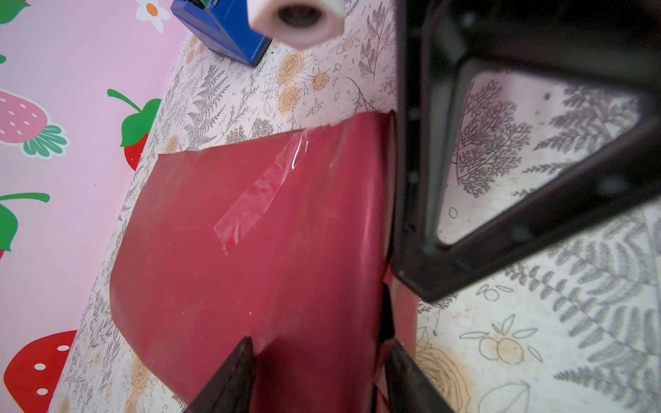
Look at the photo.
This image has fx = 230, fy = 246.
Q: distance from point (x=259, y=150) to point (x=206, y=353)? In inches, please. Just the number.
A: 3.9
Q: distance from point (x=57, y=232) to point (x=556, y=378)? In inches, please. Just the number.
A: 24.4
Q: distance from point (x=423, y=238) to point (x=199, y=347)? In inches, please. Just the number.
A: 4.7
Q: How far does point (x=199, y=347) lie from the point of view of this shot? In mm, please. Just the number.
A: 118
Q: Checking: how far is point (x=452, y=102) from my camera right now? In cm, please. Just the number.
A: 6.0
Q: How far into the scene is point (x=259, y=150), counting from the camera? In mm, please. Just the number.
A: 125
